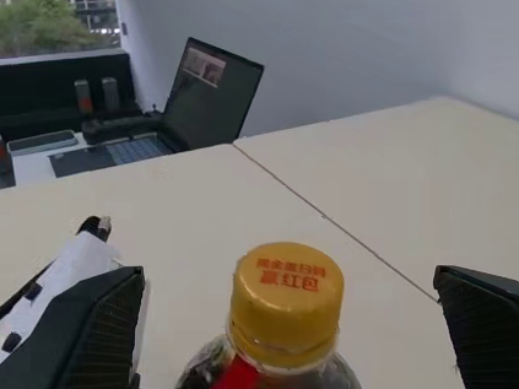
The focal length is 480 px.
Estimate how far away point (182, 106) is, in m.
0.97
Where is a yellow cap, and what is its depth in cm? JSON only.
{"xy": [286, 286], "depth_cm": 10.7}
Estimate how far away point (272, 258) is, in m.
0.12
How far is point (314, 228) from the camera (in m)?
0.45
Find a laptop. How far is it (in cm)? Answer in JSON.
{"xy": [210, 95], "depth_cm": 91.3}
